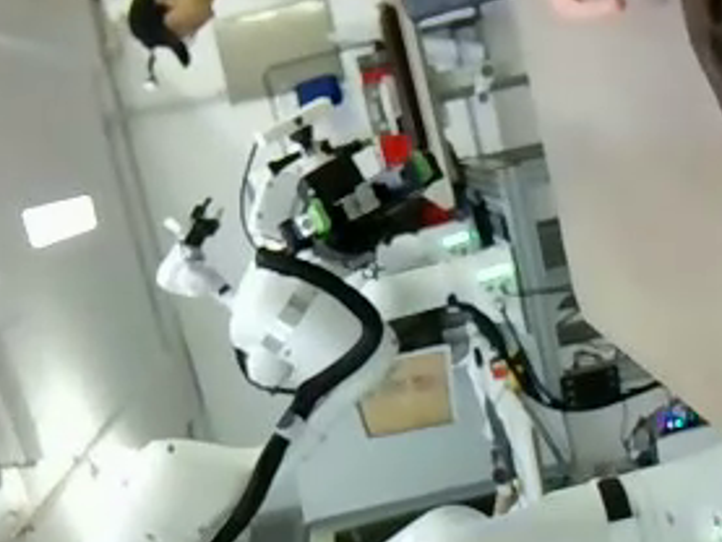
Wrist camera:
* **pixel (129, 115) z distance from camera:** 5.62 m
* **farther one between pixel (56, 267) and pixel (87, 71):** Pixel (87, 71)
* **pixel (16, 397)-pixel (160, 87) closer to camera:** Pixel (16, 397)
